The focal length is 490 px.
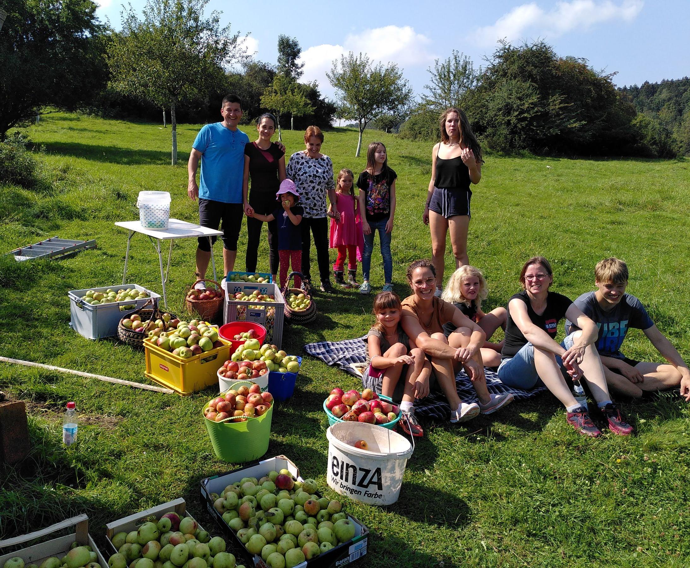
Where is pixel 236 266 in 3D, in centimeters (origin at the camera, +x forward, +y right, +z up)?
(894, -197, 31)

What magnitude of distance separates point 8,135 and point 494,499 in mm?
23289

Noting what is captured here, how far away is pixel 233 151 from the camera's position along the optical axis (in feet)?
21.0

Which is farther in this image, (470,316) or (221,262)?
(221,262)

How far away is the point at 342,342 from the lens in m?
5.88

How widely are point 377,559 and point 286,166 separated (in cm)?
570

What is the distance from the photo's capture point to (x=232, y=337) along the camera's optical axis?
520cm

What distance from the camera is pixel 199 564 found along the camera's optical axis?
236 centimetres

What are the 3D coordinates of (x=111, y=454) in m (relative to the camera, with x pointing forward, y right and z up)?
(3.55, -1.68, -1.23)

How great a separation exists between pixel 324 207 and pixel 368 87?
19.9 m

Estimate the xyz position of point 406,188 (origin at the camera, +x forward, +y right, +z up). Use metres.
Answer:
(16.08, 2.01, 3.11)

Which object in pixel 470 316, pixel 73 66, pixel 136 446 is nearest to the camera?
pixel 136 446

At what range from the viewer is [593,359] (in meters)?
4.26

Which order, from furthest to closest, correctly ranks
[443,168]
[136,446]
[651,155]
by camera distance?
[651,155] → [443,168] → [136,446]

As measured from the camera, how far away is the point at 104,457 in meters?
3.46

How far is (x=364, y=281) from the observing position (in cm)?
771

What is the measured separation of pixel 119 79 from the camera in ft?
67.9

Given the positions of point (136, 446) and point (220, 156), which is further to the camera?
point (220, 156)

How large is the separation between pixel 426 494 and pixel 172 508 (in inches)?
65.7

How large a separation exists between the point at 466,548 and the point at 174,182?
1464 cm

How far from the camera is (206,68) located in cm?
1988

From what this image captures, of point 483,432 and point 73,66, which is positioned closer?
point 483,432

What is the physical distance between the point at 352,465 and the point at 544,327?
7.86 feet
